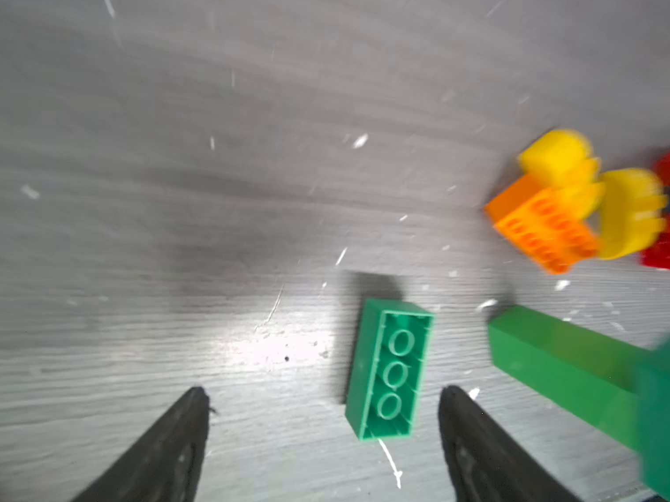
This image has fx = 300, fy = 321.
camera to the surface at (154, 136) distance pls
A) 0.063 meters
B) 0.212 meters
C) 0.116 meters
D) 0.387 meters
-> C
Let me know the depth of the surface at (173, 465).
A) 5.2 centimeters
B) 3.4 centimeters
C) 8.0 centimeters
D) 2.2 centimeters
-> C
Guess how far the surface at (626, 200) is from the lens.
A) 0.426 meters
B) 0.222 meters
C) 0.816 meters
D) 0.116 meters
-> B
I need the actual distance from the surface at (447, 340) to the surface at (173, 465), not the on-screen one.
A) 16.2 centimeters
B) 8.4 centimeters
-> A
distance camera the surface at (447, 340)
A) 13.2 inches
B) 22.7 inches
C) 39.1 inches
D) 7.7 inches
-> D
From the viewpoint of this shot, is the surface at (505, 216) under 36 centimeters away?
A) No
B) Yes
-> B
